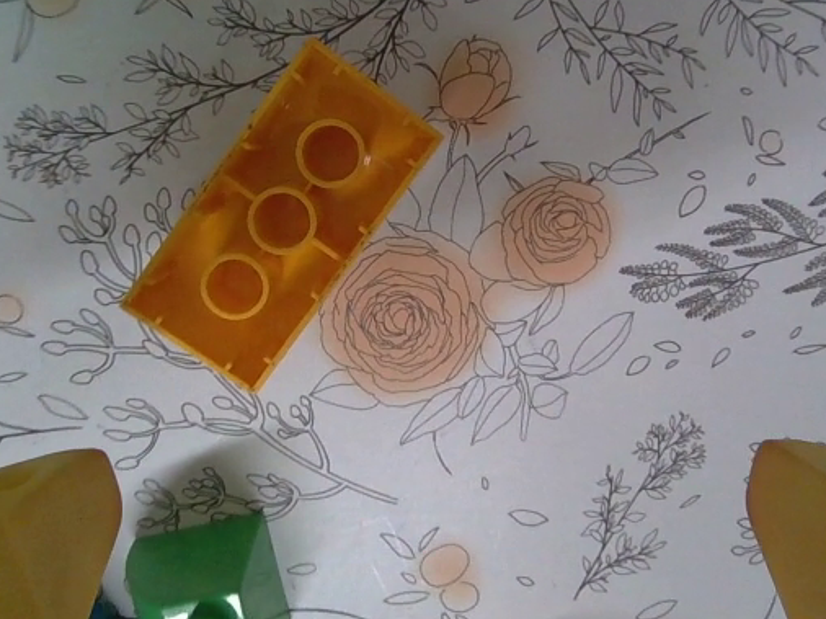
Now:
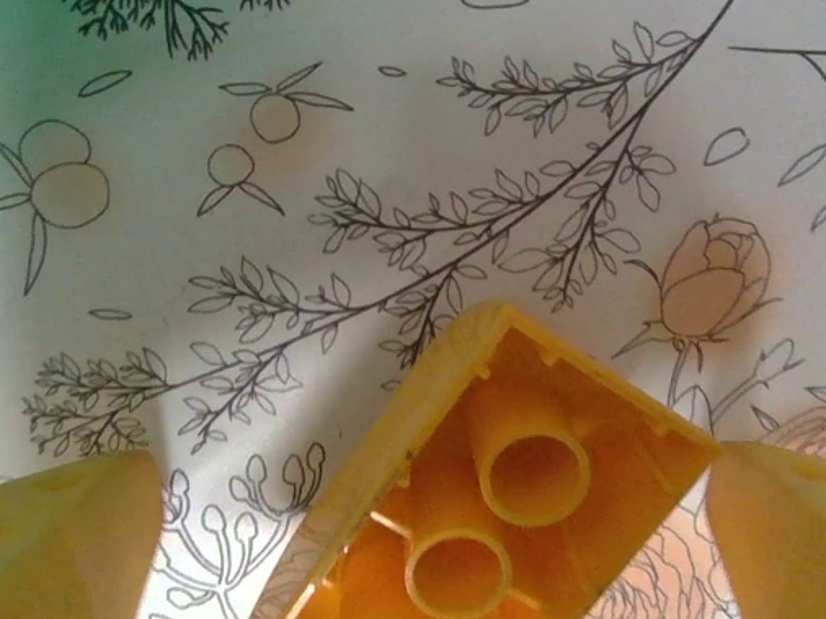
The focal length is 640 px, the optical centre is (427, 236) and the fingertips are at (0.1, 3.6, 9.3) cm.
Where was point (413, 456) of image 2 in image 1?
[252, 127]
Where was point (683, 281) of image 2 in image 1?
[454, 80]
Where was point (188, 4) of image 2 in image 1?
out of view
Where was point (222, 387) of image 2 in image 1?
[144, 136]
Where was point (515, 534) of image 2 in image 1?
[319, 196]
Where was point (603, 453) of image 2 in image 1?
[378, 149]
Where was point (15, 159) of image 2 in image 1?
out of view
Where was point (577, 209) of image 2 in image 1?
[383, 26]
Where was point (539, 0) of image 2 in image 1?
out of view
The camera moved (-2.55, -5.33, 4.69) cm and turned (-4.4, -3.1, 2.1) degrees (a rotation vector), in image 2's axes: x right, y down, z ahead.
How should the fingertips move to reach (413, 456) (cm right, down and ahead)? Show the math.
Match in image 1: (252, 127)
Lens distortion: small
Corrected for the turn = (252, 127) rotated by (4.4, 3.1, -2.1) degrees = (282, 83)
Disparity in y = 83 − 456 = -373 px
Pixels from centre = 83 − 236 = -153 px
Depth = (focal length × move down − pixels from centre × move ahead) / disparity = (640 × (-5.33) − (-153) × 4.69) / (-373) = (-3411.2 − (-717.57)) / (-373) = -2693.63 / (-373) = 7.2 cm
Right of the camera = (x − centre x) × depth / focal length = (413 − 427) × 7.2 / 640 = -0.2 cm
Down from the camera = (y − centre y) × depth / focal length = (456 − 236) × 7.2 / 640 = 2.5 cm
Offset = (right, down, depth) − fingertips = (-0.2, 2.5, 7.2) − (0.1, 3.6, 9.3) = (-0.3, -1.1, -2.1) cm
Between the fingers? no
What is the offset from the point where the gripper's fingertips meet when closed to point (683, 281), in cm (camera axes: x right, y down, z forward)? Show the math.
Match in image 1: (454, 80)
Lens distortion: small
Corrected for the turn = (454, 80) rotated by (4.4, 3.1, -2.1) degrees = (483, 25)
Disparity in y = 25 − 281 = -256 px
Pixels from centre = 25 − 236 = -211 px
Depth = (focal length × move down − pixels from centre × move ahead) / disparity = (640 × (-5.33) − (-211) × 4.69) / (-256) = (-3411.2 − (-989.59)) / (-256) = -2421.61 / (-256) = 9.5 cm
Right of the camera = (x − centre x) × depth / focal length = (683 − 427) × 9.5 / 640 = 3.8 cm
Down from the camera = (y − centre y) × depth / focal length = (281 − 236) × 9.5 / 640 = 0.7 cm
Offset = (right, down, depth) − fingertips = (3.8, 0.7, 9.5) − (0.1, 3.6, 9.3) = (3.7, -2.9, 0.2) cm
Between the fingers? no
